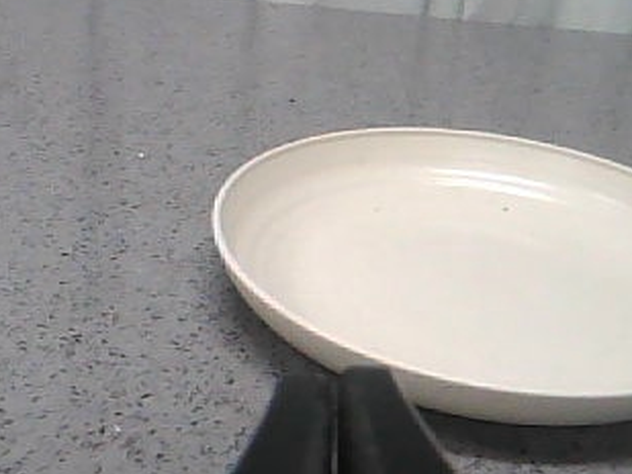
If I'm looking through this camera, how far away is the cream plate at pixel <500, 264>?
approx. 15.1 inches
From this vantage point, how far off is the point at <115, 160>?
approx. 18.3 inches
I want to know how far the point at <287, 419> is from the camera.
approx. 4.0 inches
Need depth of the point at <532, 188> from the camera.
approx. 17.2 inches
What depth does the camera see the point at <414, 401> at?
approx. 11.5 inches
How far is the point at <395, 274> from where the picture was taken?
approx. 14.6 inches
